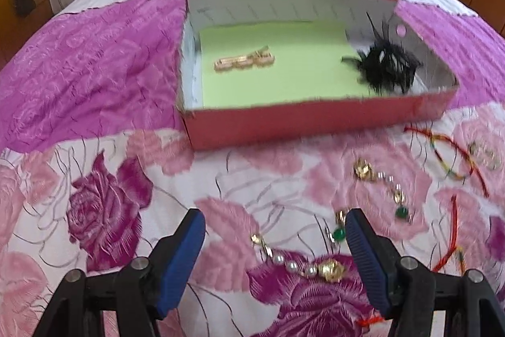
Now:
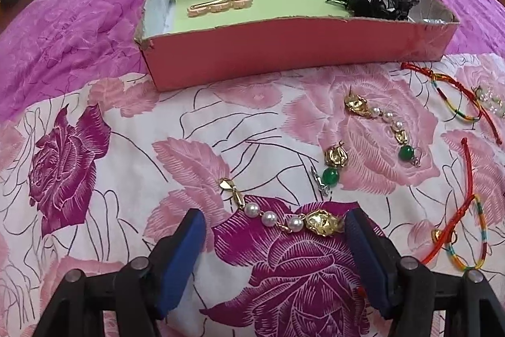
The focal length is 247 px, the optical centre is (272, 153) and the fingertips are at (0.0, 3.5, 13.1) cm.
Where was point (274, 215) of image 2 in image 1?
[295, 264]
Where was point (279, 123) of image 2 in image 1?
[300, 188]
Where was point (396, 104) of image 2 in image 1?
[397, 168]
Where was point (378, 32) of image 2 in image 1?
[387, 106]
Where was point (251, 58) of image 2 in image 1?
[278, 130]
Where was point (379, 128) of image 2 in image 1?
[381, 191]
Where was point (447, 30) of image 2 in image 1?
[448, 95]
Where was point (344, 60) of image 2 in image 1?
[356, 125]
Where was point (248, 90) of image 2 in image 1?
[274, 156]
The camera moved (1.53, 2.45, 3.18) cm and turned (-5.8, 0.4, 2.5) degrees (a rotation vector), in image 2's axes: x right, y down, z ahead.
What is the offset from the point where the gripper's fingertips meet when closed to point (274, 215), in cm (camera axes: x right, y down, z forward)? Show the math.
In image 1: (295, 264)
Lens distortion: too large to triangulate
Estimated depth ≈ 11.8 cm
Right of the camera = (x - centre x) × depth / focal length = (274 - 272) × 11.8 / 247 = 0.1 cm
Down from the camera = (y - centre y) × depth / focal length = (215 - 153) × 11.8 / 247 = 3.0 cm
From the fingertips = (right, down, depth) - fingertips = (0.1, 3.0, 11.8) - (0.0, 3.5, 13.1) = (0.1, -0.5, -1.3) cm
Between the fingers? yes
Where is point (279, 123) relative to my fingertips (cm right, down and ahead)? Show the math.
In image 1: (300, 188)
Lens distortion: small
With the camera's turn undone = (300, 188) rotated by (5.8, -0.4, -2.5) degrees = (299, 162)
Shift in y = 162 - 123 = 39 px
Pixels from centre = 162 - 153 = 9 px
Depth = (focal length × move down - pixels from centre × move ahead) / shift = (247 × 2.45 - 9 × 3.18) / 39 = (605.15 - 28.62) / 39 = 576.53 / 39 = 14.8 cm
Right of the camera = (x - centre x) × depth / focal length = (279 - 272) × 14.8 / 247 = 0.4 cm
Down from the camera = (y - centre y) × depth / focal length = (123 - 153) × 14.8 / 247 = -1.8 cm
From the fingertips = (right, down, depth) - fingertips = (0.4, -1.8, 14.8) - (0.0, 3.5, 13.1) = (0.4, -5.3, 1.7) cm
Between the fingers? no
